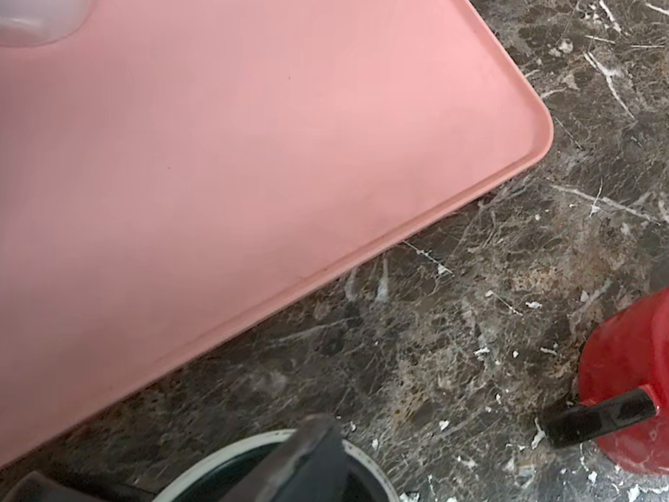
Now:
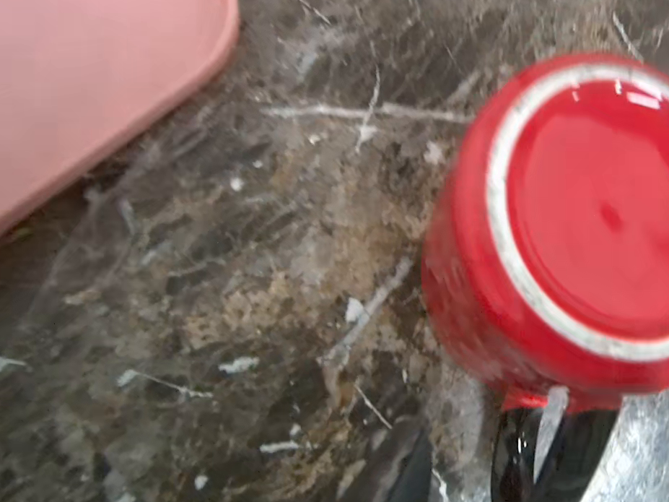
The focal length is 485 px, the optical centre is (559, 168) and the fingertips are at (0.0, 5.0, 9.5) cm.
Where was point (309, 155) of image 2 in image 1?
[569, 213]
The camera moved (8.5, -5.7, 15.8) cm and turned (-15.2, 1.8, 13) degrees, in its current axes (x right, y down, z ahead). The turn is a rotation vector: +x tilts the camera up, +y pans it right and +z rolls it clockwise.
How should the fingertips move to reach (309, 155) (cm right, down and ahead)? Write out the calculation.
Same point in image 1: (569, 213)
Lens distortion: small
Corrected for the turn = (569, 213) rotated by (15.2, -1.8, -13) degrees = (549, 83)
Shift in x = 549 − 309 = 240 px
Pixels from centre = 549 − 559 = -10 px
Depth = (focal length × move right − pixels from centre × move ahead) ÷ shift = (485 × 8.5 − (-10) × 15.8) ÷ 240 = (4122.5 − (-158)) ÷ 240 = 4280.5 ÷ 240 = 17.8 cm
Right of the camera = (x − centre x) × depth ÷ focal length = (309 − 559) × 17.8 ÷ 485 = -9.2 cm
Down from the camera = (y − centre y) × depth ÷ focal length = (155 − 168) × 17.8 ÷ 485 = -0.5 cm
Offset = (right, down, depth) − fingertips = (-9.2, -0.5, 17.8) − (0.0, 5.0, 9.5) = (-9.2, -5.5, 8.3) cm
Would the fingertips close on that exact spot? no
